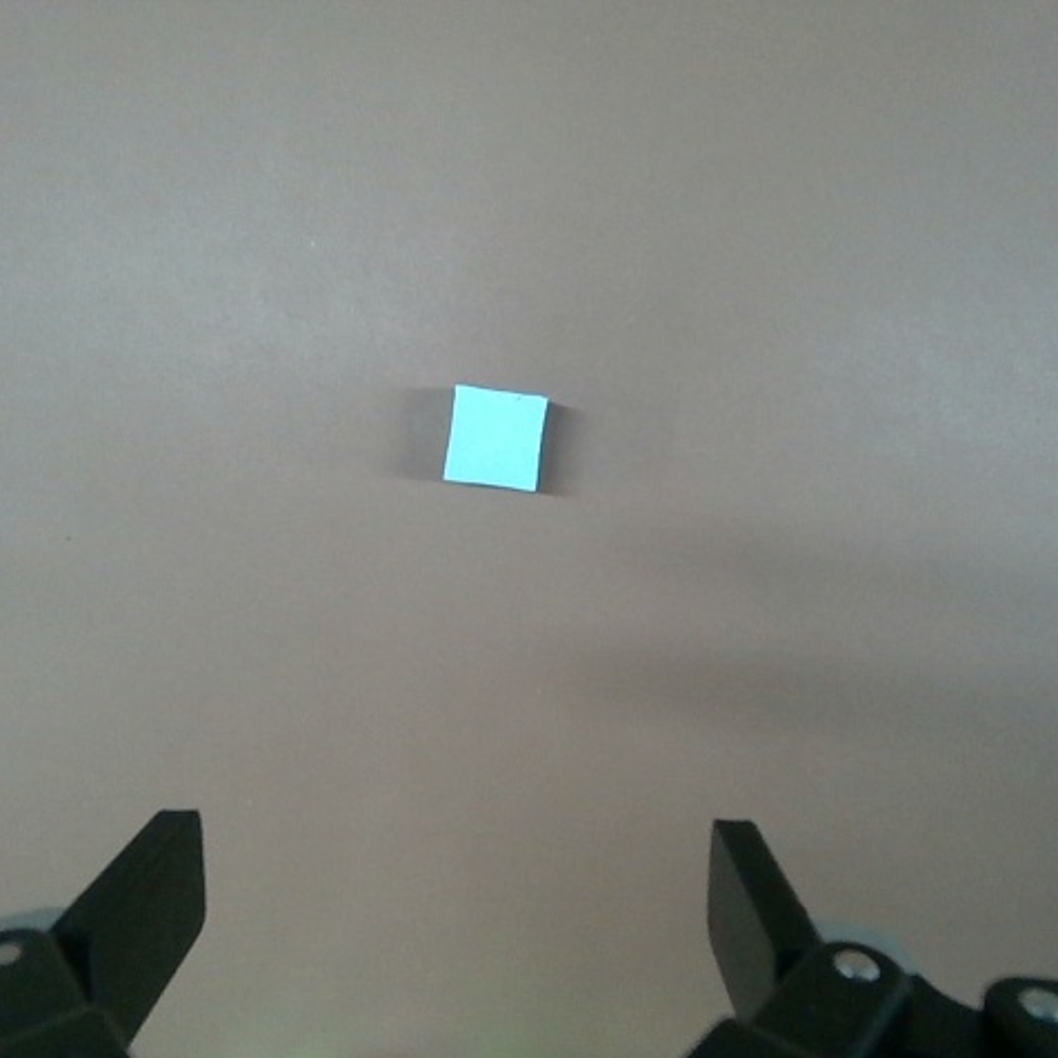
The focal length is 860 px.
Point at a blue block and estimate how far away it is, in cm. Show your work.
Position in the image: (496, 427)
Edges: (489, 486), (502, 391)
Size in the image = √((502 − 489)² + (486 − 391)²) = 96 px
True size ≈ 5.9 cm
Distance = focal length × true size ÷ size in the image = 860 × 5.9 ÷ 96 = 52.9 cm
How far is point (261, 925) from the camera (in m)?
0.650
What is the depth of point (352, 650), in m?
0.621
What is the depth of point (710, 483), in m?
0.602
